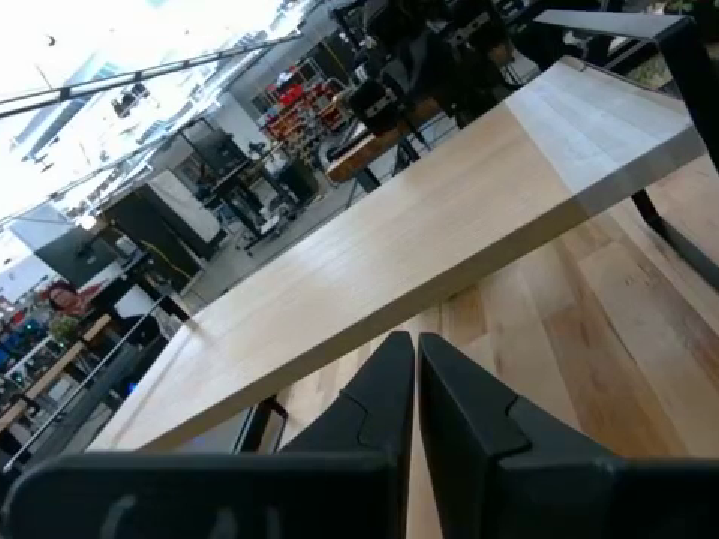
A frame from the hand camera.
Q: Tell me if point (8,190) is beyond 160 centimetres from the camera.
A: Yes.
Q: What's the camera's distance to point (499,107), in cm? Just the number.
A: 35.7
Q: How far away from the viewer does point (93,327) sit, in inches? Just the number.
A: 113.8
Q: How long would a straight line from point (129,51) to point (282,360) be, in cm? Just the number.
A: 358.9
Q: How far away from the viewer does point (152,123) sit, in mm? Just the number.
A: 3344
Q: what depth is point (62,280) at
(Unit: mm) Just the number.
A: 3144
